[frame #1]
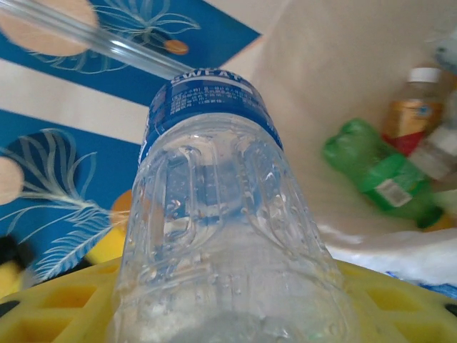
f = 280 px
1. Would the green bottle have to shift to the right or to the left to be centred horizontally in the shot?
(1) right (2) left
2
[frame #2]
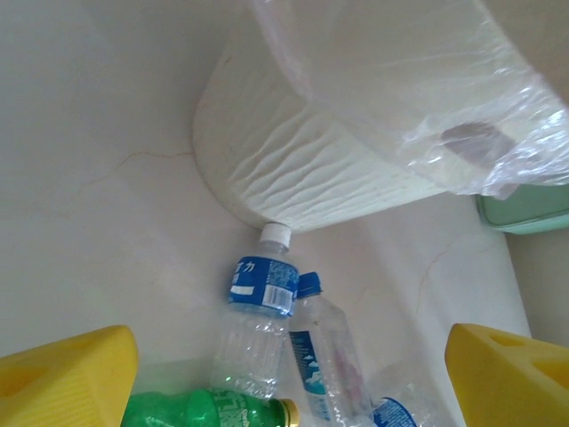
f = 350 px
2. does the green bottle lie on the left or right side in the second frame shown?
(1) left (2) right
1
